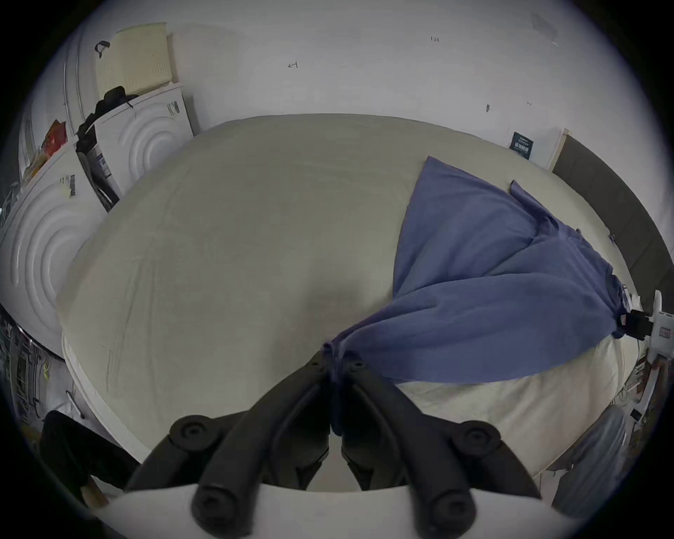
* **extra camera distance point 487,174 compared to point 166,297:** 18.0 centimeters
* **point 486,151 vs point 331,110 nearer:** point 486,151
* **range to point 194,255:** 21.1 centimeters
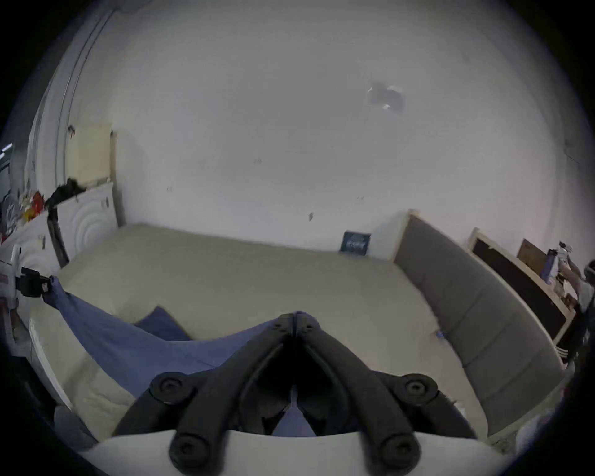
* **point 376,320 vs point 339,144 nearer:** point 376,320
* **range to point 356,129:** 83.9 centimeters
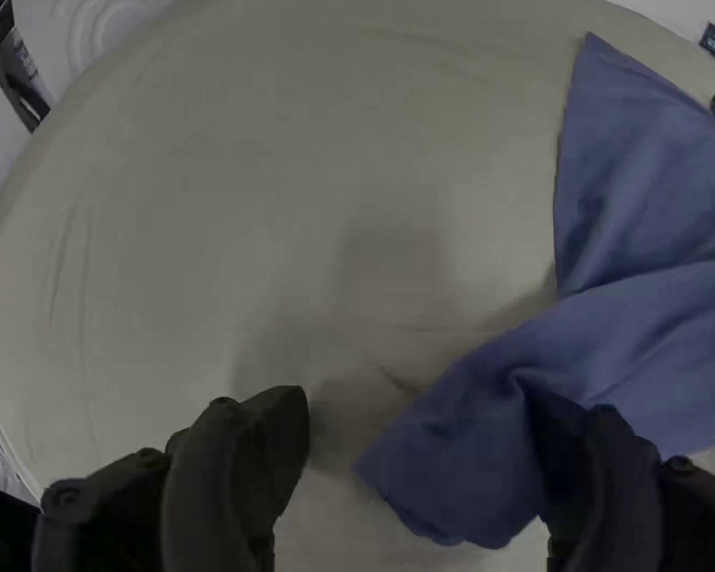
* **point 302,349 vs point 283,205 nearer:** point 302,349
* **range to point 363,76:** 18.7 centimeters
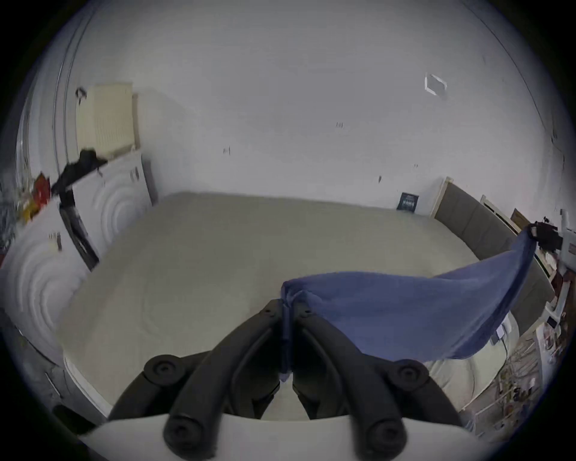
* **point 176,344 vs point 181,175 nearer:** point 176,344
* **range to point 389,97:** 68.1 centimeters
